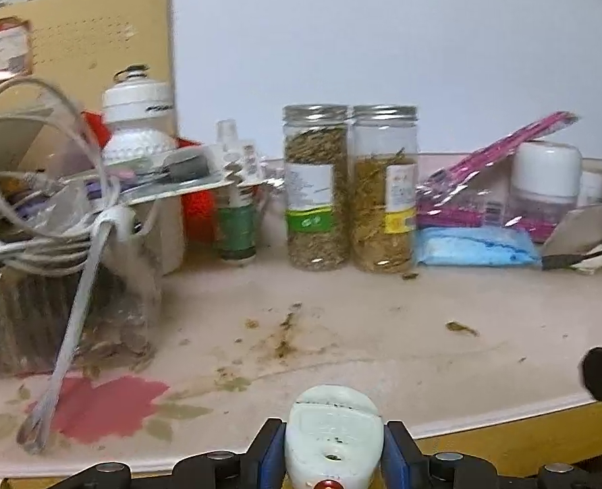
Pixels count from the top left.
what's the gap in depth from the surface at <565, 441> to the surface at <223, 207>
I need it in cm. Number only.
22.2
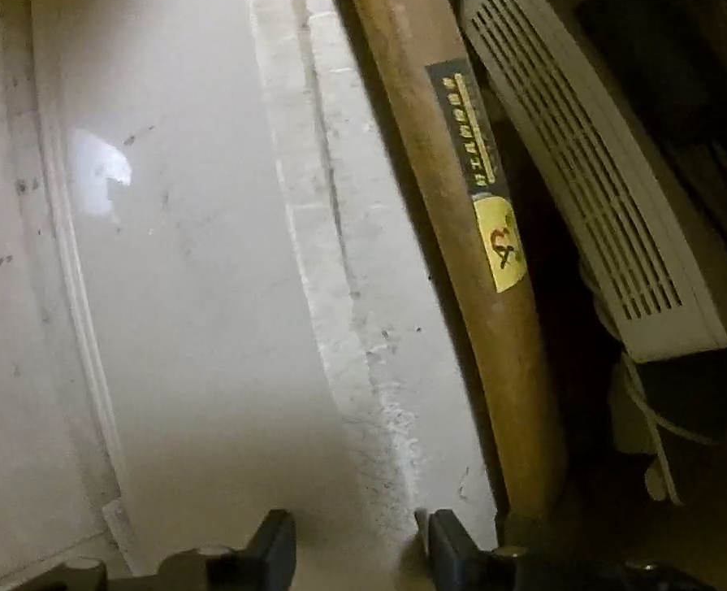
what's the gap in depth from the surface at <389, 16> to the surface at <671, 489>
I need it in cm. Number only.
3.9
